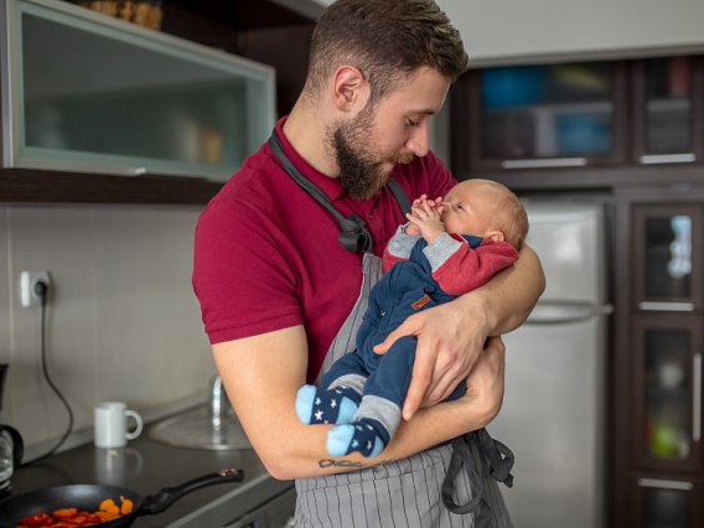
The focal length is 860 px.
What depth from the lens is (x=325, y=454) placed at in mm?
1185

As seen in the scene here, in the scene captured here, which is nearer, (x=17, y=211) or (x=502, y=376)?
(x=502, y=376)

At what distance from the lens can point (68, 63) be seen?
1.87 meters

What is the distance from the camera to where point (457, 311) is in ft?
4.16

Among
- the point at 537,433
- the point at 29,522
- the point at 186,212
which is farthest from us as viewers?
the point at 537,433

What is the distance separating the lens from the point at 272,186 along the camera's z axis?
52.8 inches

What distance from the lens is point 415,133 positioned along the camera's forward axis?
1380 mm

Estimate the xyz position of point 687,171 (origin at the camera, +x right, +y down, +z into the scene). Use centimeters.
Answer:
(141, -39, 361)

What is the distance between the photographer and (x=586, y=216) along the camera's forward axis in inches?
137

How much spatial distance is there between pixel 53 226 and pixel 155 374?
636 millimetres

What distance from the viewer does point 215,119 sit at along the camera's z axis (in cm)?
242

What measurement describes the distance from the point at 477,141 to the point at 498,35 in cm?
77

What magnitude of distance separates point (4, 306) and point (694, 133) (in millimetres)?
2821

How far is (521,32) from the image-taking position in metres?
3.20

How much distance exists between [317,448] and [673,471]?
290 cm

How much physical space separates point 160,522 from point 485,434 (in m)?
0.73

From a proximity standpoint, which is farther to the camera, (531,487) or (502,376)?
(531,487)

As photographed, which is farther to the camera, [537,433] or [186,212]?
[537,433]

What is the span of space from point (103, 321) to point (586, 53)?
6.41 feet

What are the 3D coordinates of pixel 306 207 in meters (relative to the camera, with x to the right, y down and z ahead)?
(-0.07, -0.09, 1.36)

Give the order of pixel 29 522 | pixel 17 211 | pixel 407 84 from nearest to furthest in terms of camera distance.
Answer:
pixel 407 84 → pixel 29 522 → pixel 17 211

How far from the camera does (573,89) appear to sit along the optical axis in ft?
12.4

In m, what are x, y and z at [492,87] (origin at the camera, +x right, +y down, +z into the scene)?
(0.64, -0.80, 3.90)
